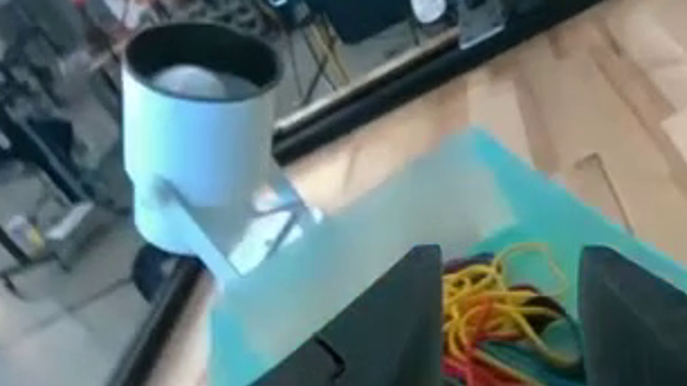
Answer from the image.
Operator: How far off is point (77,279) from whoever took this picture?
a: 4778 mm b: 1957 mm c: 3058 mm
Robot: c
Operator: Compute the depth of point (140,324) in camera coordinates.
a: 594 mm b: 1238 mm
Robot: a
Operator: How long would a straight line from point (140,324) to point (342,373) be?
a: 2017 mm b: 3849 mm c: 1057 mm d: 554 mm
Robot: d
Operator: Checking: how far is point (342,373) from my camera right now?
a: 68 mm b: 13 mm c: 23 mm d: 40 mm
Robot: a
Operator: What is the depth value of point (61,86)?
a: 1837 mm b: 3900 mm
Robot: b
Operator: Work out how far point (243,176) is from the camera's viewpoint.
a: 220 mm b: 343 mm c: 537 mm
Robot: c
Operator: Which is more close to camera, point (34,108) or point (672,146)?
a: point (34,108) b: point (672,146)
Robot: b
